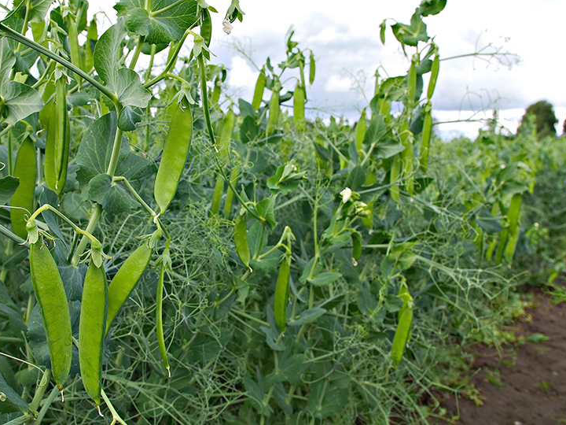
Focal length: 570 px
1. Estimate the extra distance from the camera to the surface at (9, 89) compared with the green stem at (34, 47).
Options: 0.088m | 0.207m | 0.057m | 0.135m
0.088m
2. What's the range from the camera to the pea leaf at (116, 73)?
Options: 0.868m | 0.524m | 0.317m
0.317m
3. From the camera, how far is the green pea pod at (53, 309)?
Options: 0.520m | 0.279m
0.279m
4. Is the surface at (160, 20) nearer than 0.2m to the camera or not?
Options: No | Yes
No
5. How far is the green stem at (34, 47) to the surface at (89, 167)?
Options: 0.091m | 0.199m
0.091m
6. how about the surface at (89, 167), is it farther than 0.6m from the camera
Options: No | Yes
No
7. Find the distance between the surface at (145, 87) and the camera.
Options: 0.088m | 0.046m | 0.319m | 0.168m
0.319m
